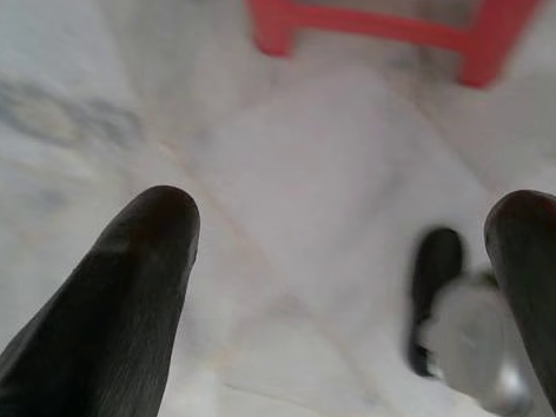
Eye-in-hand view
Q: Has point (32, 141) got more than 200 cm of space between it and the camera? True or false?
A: false
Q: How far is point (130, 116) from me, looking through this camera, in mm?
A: Approximately 707 mm.
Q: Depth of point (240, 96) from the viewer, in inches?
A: Roughly 26.6 in.
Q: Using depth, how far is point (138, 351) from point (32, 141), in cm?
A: I get 77.1 cm.
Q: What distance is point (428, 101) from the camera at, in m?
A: Estimated at 0.636 m.
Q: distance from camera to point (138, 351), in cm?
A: Point (138, 351) sits about 7.1 cm away.
